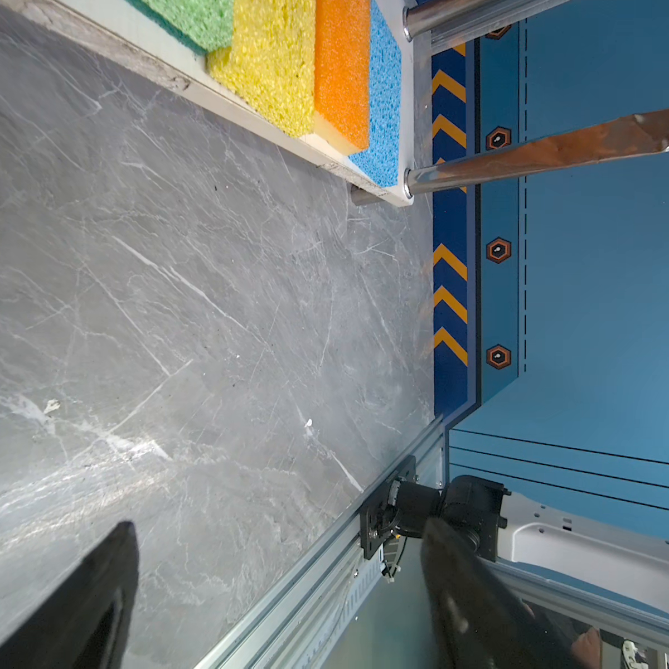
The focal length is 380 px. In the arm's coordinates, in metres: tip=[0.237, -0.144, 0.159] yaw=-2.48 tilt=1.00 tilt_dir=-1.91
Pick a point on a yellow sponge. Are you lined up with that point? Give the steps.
Yellow sponge: at (263, 68)
Spot straight below the gripper: (35, 441)
Error right in the image ≈ 0.072 m
Error up in the image ≈ 0.176 m
Image right, in the arm's axes = (cos(yaw), sin(yaw)) = (cos(-2.48), sin(-2.48)) = (-0.789, -0.614)
Image up, in the arm's axes = (-sin(yaw), cos(yaw)) = (0.614, -0.789)
Move = error right × image right + error up × image up = 0.072 × (-0.789, -0.614) + 0.176 × (0.614, -0.789) = (0.051, -0.183) m
Target = tip + move = (0.237, -0.144) + (0.051, -0.183) = (0.288, -0.327) m
Length of the move = √(0.051² + (-0.183)²) = 0.190 m
Lined up (within 0.02 m)? 0.190 ≥ 0.02, so no
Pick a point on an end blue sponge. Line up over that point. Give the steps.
End blue sponge: at (379, 161)
Spot straight below the gripper: (35, 441)
Error right in the image ≈ 0.229 m
Error up in the image ≈ 0.184 m
Image right, in the arm's axes = (cos(yaw), sin(yaw)) = (cos(-2.48), sin(-2.48)) = (-0.789, -0.614)
Image up, in the arm's axes = (-sin(yaw), cos(yaw)) = (0.614, -0.789)
Move = error right × image right + error up × image up = 0.229 × (-0.789, -0.614) + 0.184 × (0.614, -0.789) = (-0.068, -0.286) m
Target = tip + move = (0.237, -0.144) + (-0.068, -0.286) = (0.169, -0.430) m
Length of the move = √((-0.068)² + (-0.286)²) = 0.294 m
Lined up before the move (within 0.02 m)? 0.294 ≥ 0.02, so no
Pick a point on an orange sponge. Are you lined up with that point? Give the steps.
Orange sponge: at (342, 31)
Spot straight below the gripper: (35, 441)
Error right in the image ≈ 0.148 m
Error up in the image ≈ 0.237 m
Image right, in the arm's axes = (cos(yaw), sin(yaw)) = (cos(-2.48), sin(-2.48)) = (-0.789, -0.614)
Image up, in the arm's axes = (-sin(yaw), cos(yaw)) = (0.614, -0.789)
Move = error right × image right + error up × image up = 0.148 × (-0.789, -0.614) + 0.237 × (0.614, -0.789) = (0.029, -0.278) m
Target = tip + move = (0.237, -0.144) + (0.029, -0.278) = (0.266, -0.422) m
Length of the move = √(0.029² + (-0.278)²) = 0.280 m
Lined up (within 0.02 m)? 0.280 ≥ 0.02, so no
